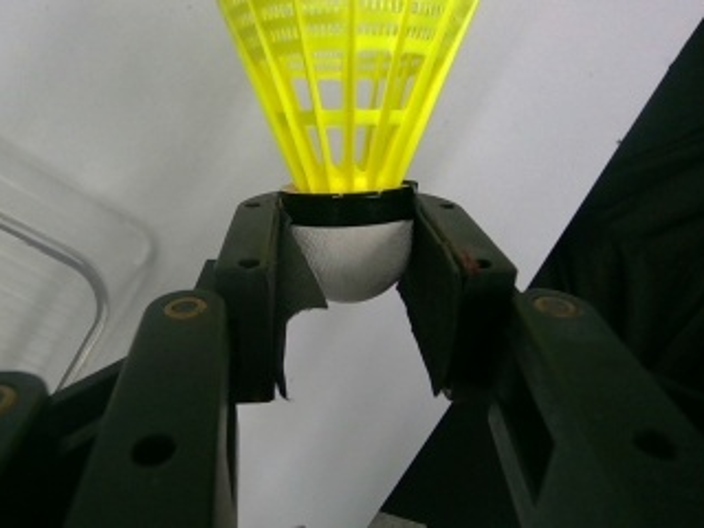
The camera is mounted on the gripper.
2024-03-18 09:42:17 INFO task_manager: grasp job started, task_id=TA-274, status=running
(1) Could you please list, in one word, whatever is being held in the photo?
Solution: Shuttlecock
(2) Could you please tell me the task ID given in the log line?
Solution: The ID is TA-274
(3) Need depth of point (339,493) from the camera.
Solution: 8.0 in
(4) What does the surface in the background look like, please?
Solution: A plain, pale whitish surface
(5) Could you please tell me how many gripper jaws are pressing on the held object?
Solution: There are two gripper jaws.
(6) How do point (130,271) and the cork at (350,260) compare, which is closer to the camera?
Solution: the cork at (350,260)
